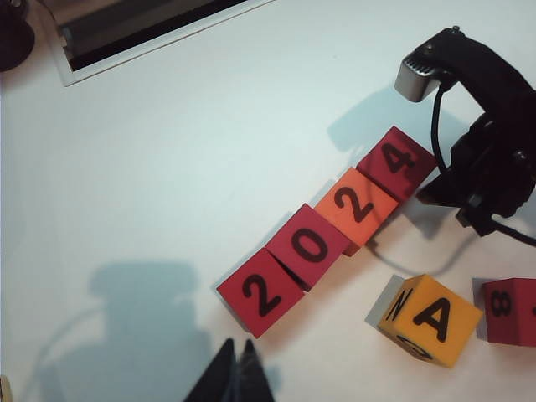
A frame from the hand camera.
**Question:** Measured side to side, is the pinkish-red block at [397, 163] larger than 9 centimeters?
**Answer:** no

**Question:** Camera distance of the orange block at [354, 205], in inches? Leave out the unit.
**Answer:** 12

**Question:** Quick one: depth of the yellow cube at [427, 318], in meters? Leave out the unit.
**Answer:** 0.29

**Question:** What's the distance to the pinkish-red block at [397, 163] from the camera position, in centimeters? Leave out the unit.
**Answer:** 32

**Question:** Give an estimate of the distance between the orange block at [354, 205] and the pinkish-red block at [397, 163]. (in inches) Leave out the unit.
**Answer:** 2

